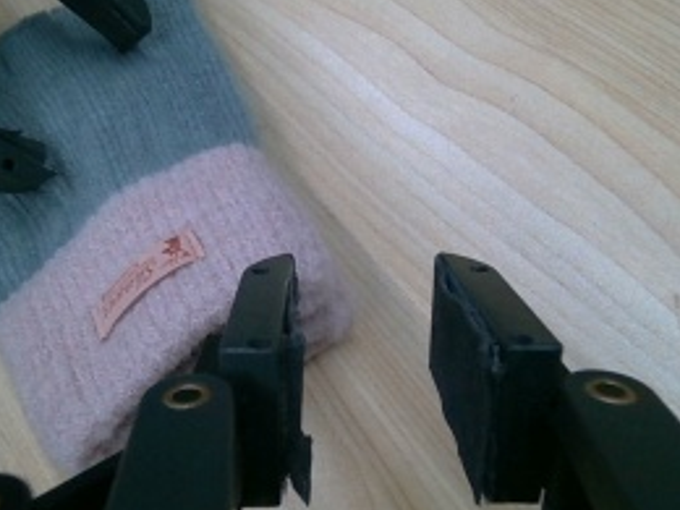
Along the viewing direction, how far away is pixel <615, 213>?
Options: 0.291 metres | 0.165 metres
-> 0.165 metres
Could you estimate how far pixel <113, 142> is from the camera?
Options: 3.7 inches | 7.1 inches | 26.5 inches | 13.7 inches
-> 7.1 inches
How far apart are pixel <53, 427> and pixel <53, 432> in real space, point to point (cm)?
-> 0.1 centimetres.
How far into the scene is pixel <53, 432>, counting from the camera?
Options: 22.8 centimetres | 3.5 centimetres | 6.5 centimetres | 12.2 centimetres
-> 12.2 centimetres
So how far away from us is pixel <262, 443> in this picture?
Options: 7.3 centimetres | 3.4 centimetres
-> 7.3 centimetres
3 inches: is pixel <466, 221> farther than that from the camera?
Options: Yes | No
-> Yes
